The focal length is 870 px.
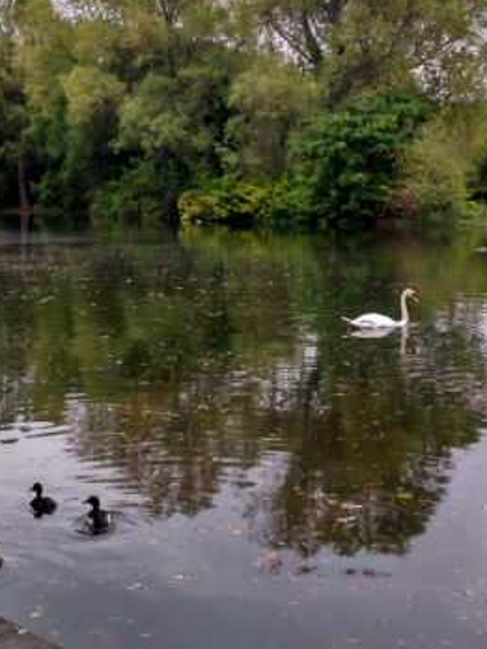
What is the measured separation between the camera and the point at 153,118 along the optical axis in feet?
180

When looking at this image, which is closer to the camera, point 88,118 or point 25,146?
point 88,118

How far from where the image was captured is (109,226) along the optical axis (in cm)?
5281

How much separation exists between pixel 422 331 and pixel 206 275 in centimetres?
989

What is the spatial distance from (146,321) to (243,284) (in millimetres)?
5793

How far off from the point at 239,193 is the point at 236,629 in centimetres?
4882

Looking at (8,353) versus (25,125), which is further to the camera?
(25,125)

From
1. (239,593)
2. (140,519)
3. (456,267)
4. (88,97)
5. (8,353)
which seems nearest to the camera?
(239,593)

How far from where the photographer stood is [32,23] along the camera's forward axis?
217 ft

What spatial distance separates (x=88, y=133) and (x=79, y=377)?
53.1 meters

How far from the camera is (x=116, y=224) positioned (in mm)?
55110

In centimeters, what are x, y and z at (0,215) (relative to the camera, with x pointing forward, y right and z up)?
(7316, -2002, 906)

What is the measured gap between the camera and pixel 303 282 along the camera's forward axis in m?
21.4

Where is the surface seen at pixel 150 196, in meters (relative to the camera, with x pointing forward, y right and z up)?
(62.63, -6.65, 9.16)

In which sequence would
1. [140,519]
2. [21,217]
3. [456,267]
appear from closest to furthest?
[140,519] < [456,267] < [21,217]

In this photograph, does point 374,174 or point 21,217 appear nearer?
point 374,174

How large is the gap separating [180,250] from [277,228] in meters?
16.3

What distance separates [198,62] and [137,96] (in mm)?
4582

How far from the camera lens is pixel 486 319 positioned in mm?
15593

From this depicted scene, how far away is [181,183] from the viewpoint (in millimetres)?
59414

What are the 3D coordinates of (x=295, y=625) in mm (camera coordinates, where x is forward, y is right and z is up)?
(5140, 307, -1755)

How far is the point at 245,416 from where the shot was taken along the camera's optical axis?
9.48 metres

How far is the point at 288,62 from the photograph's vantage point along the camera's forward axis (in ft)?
158
